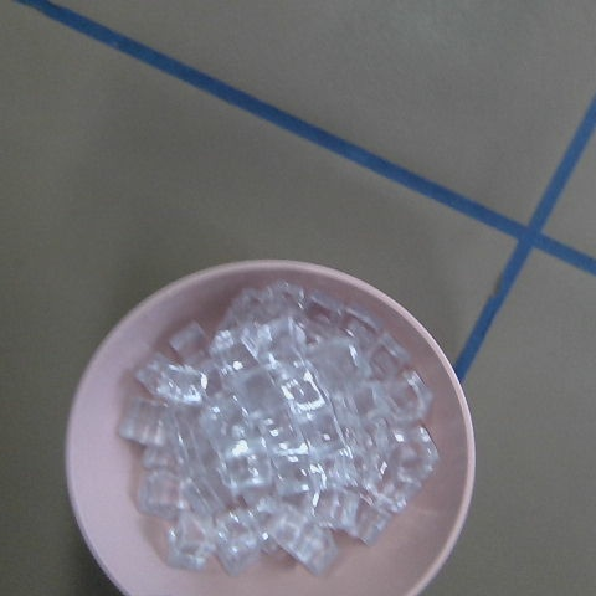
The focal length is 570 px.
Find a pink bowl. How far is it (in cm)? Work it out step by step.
Pixel: (126, 539)
Endpoints: (68, 428), (472, 428)
Apparent size = 472 - 68 = 404 px
Physical size ~ 19.8 cm
Depth = focal length * physical size / apparent size = 570 * 19.8 / 404 = 27.9 cm
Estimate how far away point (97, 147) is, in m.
0.366
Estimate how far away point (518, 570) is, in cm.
38.7
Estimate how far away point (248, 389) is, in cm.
32.0
